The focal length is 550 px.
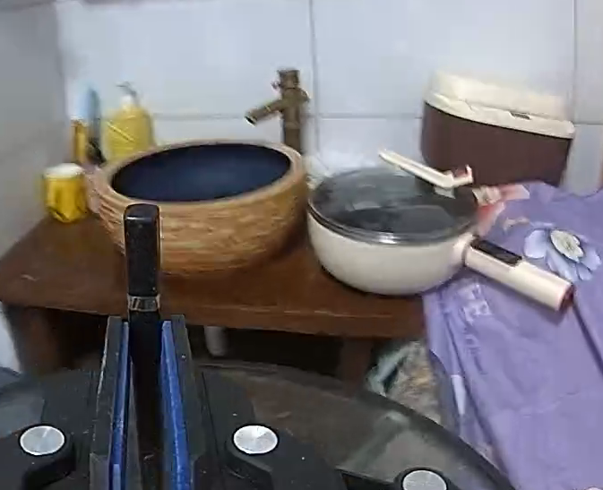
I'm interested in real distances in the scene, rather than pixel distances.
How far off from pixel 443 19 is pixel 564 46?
0.29 meters

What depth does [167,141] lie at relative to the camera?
4.022 ft

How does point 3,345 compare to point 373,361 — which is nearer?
point 373,361

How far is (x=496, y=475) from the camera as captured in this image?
546mm

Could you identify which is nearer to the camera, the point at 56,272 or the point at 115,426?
the point at 115,426

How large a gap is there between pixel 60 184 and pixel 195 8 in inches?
19.09

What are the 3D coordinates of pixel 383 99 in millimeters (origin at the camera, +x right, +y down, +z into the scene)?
(186, -301, 1151)

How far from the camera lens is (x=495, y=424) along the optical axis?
73.9cm

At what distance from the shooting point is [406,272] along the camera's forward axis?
0.81 metres

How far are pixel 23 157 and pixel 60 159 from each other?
14.8 cm

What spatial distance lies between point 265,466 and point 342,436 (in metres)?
0.57

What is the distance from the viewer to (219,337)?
1.16 meters

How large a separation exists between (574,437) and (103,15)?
121.7cm

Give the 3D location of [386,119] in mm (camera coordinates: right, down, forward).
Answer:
(192, -263, 1170)

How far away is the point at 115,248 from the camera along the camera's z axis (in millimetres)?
1018

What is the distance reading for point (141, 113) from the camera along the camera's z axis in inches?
45.78

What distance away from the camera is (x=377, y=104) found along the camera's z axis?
3.794 ft

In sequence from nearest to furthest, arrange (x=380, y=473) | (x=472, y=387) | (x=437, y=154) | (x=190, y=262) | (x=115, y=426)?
(x=115, y=426) < (x=380, y=473) < (x=472, y=387) < (x=190, y=262) < (x=437, y=154)

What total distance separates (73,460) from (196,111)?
3.878 ft

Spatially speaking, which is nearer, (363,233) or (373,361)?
(363,233)

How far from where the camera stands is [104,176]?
963 mm

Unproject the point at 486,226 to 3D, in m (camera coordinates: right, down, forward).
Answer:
(0.296, -0.023, 0.844)

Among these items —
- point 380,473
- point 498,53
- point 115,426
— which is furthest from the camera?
point 498,53
